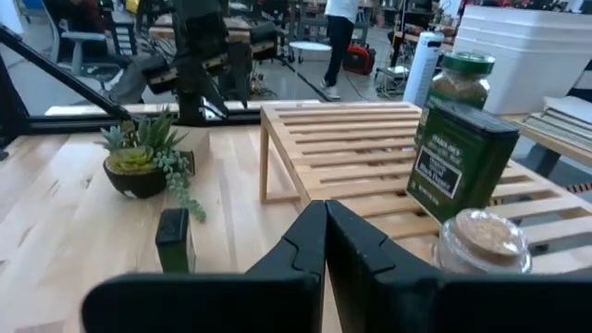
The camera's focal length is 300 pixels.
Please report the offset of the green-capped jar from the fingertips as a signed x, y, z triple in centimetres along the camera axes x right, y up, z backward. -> (14.6, 9.7, -17.5)
